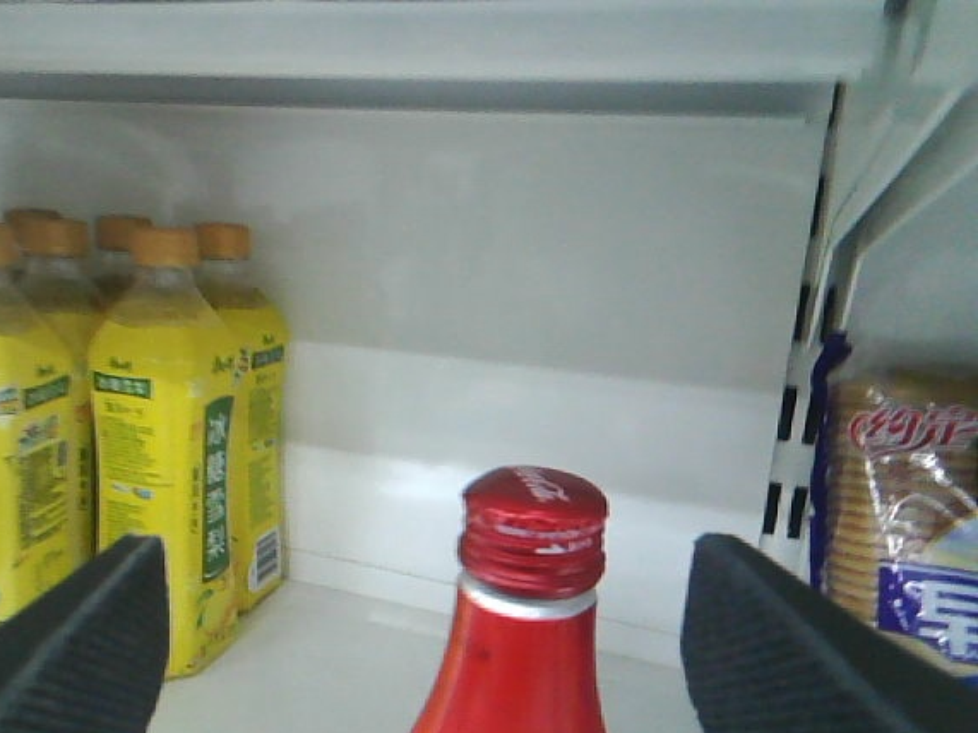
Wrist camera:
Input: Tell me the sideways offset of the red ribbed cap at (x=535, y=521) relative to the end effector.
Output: right: 1.9 cm
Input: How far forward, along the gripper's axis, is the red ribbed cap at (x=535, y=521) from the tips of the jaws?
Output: 2.9 cm
